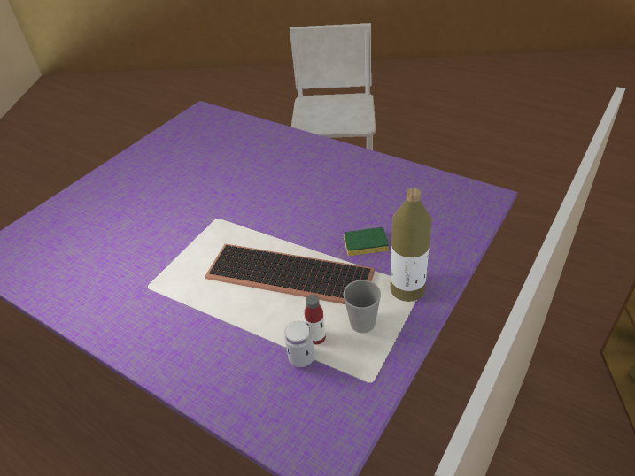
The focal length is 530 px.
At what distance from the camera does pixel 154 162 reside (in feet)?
6.094

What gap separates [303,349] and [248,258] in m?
0.385

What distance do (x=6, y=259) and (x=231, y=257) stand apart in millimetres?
668

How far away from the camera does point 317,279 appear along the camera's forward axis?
1.365 metres

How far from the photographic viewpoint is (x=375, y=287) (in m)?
1.220

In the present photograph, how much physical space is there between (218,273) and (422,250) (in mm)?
548

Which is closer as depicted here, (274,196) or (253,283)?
(253,283)

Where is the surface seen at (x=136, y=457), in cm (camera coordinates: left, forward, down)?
(67.0, 197.3, 81.7)

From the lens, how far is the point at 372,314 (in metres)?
1.199

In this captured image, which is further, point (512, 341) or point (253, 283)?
point (253, 283)

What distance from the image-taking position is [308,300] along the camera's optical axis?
1157 mm

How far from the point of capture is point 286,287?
1.354 m

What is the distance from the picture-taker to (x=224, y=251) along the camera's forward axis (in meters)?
1.466

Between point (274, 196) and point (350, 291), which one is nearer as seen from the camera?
point (350, 291)

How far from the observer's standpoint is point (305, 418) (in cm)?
110.4

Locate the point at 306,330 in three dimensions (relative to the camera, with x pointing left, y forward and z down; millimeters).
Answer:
(23, 1142, 200)

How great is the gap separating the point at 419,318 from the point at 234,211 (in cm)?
67.1
